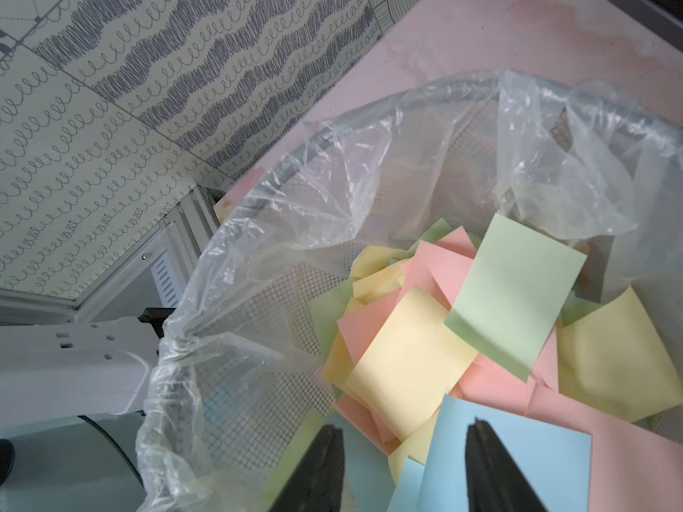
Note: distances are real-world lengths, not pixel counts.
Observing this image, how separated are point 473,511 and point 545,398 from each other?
0.346 feet

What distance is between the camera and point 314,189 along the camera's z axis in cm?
17.6

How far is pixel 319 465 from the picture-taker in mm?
81

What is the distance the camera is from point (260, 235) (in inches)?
6.98

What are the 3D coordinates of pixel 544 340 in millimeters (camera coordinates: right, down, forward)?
(107, 41, 173)

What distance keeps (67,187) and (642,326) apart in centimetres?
65.1

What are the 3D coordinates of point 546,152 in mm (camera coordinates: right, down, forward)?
(83, -39, 130)

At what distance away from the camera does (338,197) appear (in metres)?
0.176

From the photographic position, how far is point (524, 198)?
158 millimetres

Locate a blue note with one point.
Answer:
(530,456)

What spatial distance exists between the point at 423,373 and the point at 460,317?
36 mm

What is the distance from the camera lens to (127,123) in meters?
0.516

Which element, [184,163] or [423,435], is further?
[184,163]

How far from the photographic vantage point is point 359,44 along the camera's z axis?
0.582 metres

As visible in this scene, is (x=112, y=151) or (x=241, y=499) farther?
(x=112, y=151)

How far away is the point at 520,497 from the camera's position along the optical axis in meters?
0.066

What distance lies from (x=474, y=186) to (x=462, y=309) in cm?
6.7
